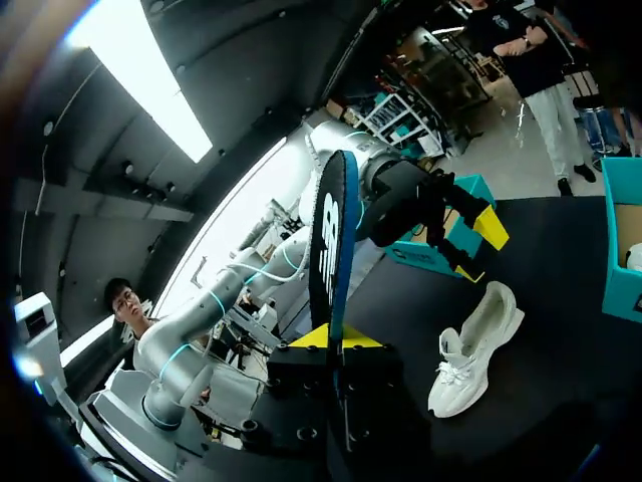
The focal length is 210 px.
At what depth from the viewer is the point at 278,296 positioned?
201.6 cm

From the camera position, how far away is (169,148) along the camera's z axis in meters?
2.231

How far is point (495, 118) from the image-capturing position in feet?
7.818

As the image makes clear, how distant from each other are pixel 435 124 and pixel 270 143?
3.635 meters

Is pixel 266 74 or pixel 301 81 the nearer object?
pixel 266 74

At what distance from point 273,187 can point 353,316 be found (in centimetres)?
432.5

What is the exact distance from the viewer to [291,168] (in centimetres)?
459.2

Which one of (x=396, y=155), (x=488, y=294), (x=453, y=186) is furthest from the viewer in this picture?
(x=488, y=294)

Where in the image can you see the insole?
[330, 242]

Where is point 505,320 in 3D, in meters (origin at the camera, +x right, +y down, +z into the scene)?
(0.306, 0.134, 0.276)

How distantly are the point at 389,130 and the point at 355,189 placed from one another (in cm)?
431.3

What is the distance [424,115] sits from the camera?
2628 millimetres

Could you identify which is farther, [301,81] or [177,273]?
[177,273]

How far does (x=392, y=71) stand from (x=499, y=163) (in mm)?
1961

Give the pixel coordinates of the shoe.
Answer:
[476,346]

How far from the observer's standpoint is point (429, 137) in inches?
114.71

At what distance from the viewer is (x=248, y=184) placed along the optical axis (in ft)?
14.394

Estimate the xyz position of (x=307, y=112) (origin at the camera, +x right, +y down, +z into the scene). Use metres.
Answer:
(-0.745, -3.382, 4.516)

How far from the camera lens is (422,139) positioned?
304.7cm
